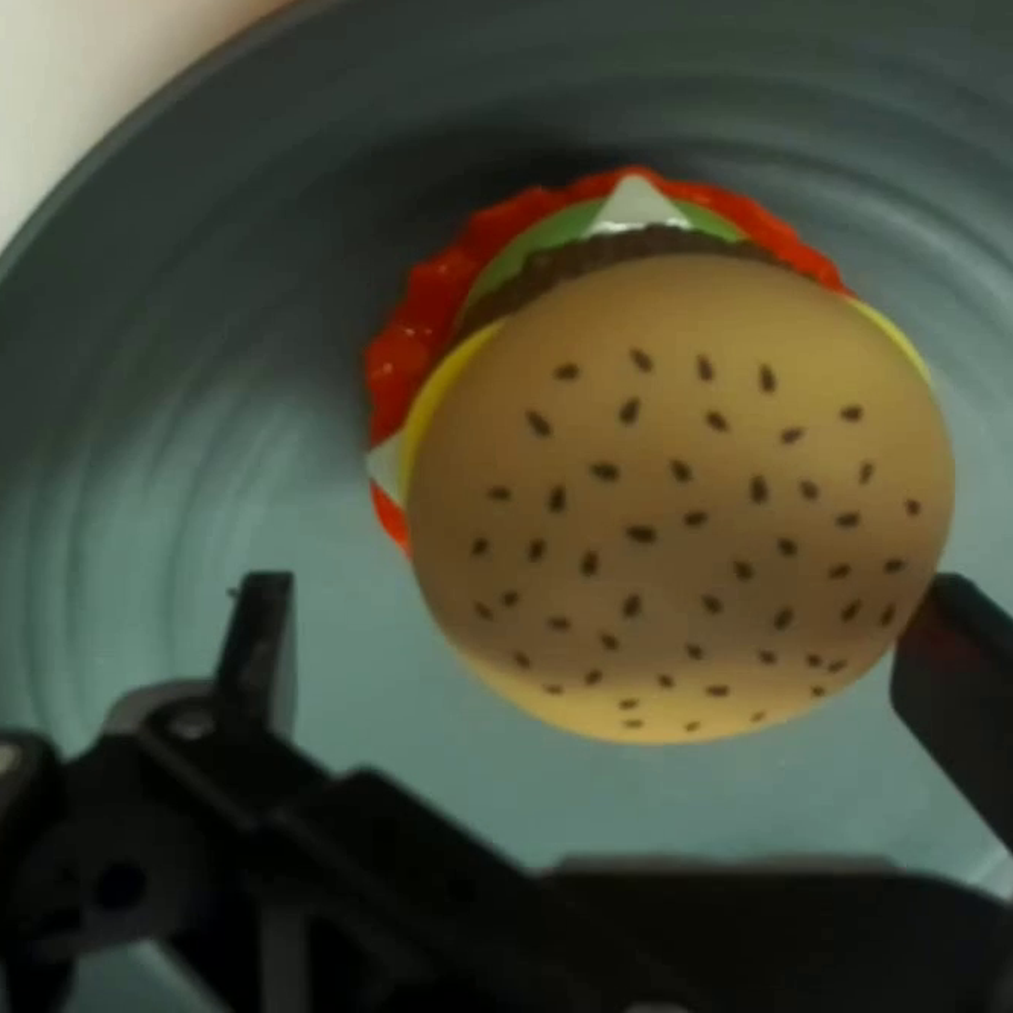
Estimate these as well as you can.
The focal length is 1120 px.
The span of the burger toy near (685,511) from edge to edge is 6.3 centimetres.
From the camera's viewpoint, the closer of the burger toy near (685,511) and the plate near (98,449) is the burger toy.
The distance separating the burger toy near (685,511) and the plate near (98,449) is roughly 10.0 centimetres.
